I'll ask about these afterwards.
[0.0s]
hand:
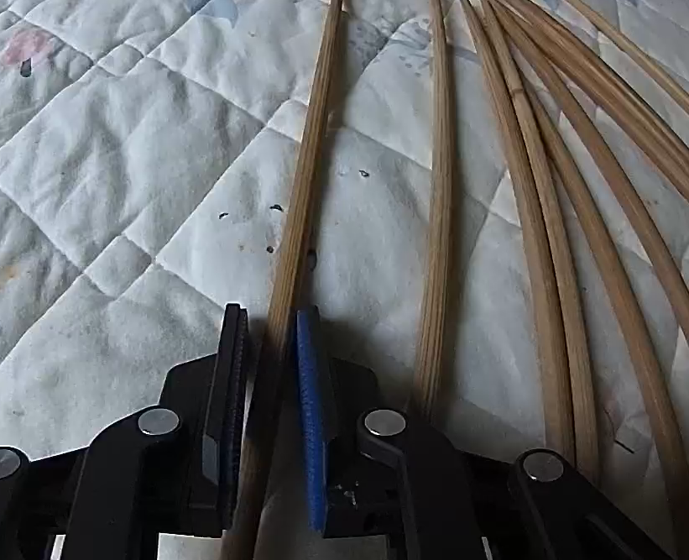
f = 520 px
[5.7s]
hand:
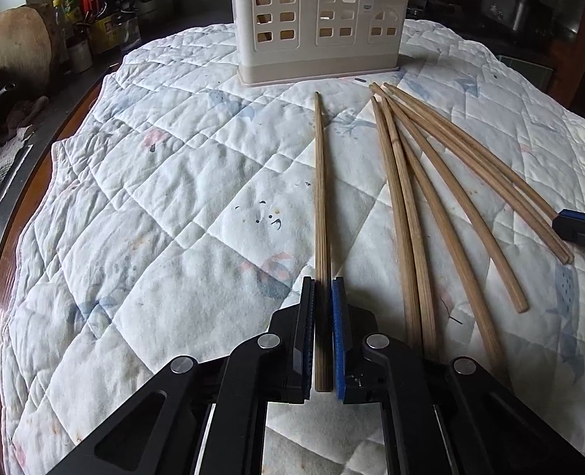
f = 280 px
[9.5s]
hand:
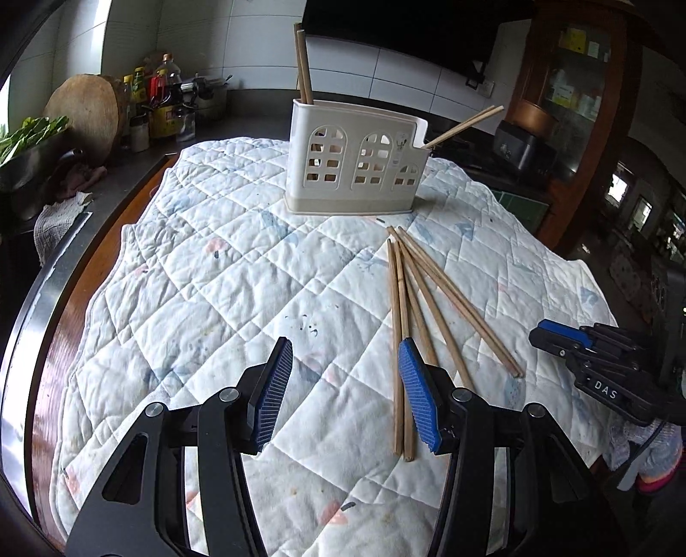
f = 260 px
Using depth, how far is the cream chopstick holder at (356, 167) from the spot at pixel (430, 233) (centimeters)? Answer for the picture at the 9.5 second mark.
13.9 centimetres
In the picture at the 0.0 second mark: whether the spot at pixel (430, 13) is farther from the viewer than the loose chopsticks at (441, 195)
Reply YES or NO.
YES
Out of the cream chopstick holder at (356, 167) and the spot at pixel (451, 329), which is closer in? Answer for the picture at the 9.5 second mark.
The spot at pixel (451, 329)
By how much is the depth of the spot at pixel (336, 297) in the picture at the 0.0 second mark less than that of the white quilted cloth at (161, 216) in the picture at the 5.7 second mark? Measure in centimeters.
2.9 centimetres
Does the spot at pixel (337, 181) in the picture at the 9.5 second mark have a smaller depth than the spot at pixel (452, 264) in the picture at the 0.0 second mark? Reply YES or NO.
NO
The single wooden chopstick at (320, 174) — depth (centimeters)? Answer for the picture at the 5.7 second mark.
17.4 centimetres
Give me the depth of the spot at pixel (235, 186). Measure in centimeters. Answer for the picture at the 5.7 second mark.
17.6 centimetres
